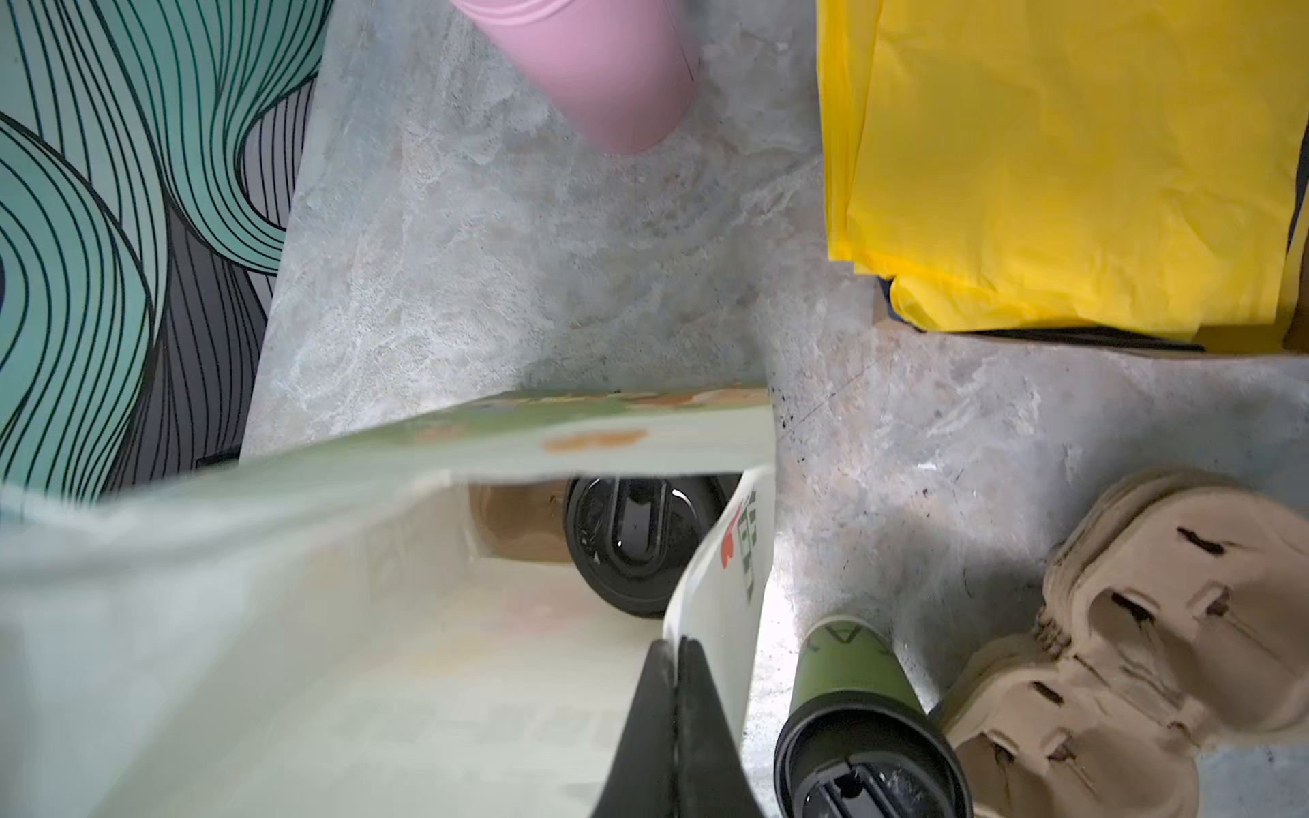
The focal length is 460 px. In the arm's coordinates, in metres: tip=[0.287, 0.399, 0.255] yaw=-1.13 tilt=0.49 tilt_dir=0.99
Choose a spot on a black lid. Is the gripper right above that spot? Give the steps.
Black lid: at (866, 762)
Spot straight below the gripper: (759, 459)
Offset right in the picture: about 0.056 m
Offset up in the picture: about -0.105 m
Picture right, in the arm's axes = (cos(yaw), sin(yaw)) = (cos(-1.13), sin(-1.13)) = (0.427, -0.904)
Picture up, in the arm's axes = (-sin(yaw), cos(yaw)) = (0.904, 0.427)
Move = offset right * picture right + offset up * picture up = 0.056 * (0.427, -0.904) + (-0.105) * (0.904, 0.427) = (-0.071, -0.095) m
New position = tip + move = (0.287, 0.399) + (-0.071, -0.095) = (0.216, 0.304) m
Distance to move = sqrt((-0.071)^2 + (-0.095)^2) = 0.119 m
Lined up (within 0.02 m)? 0.119 >= 0.02, so no
